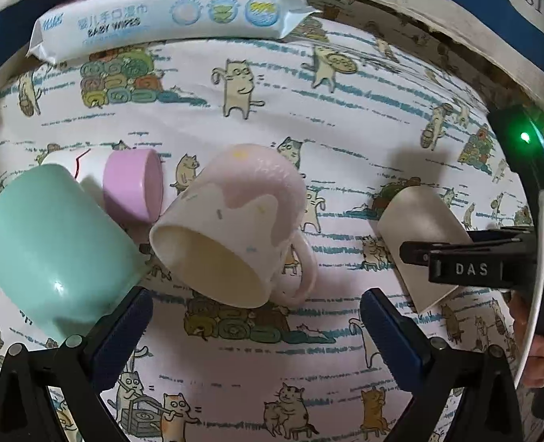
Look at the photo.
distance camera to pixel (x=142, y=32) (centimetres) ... 11.3
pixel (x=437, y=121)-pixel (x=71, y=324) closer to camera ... pixel (x=71, y=324)
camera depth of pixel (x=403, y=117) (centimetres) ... 19.3
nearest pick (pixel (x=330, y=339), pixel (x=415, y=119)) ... pixel (x=330, y=339)
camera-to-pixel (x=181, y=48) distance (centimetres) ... 13.7
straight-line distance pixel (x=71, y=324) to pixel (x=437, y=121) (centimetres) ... 33.2
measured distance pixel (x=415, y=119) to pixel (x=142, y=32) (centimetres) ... 24.0
